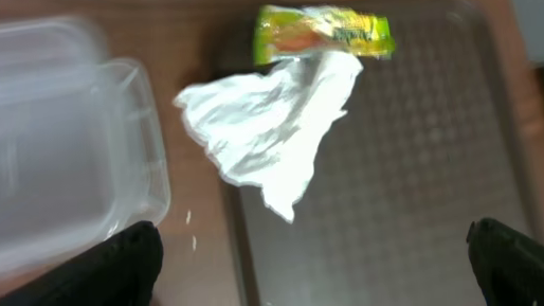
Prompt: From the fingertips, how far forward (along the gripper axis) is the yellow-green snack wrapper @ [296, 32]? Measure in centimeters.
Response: 25.0 cm

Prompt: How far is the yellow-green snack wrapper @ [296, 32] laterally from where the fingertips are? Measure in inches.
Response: left: 0.6 in

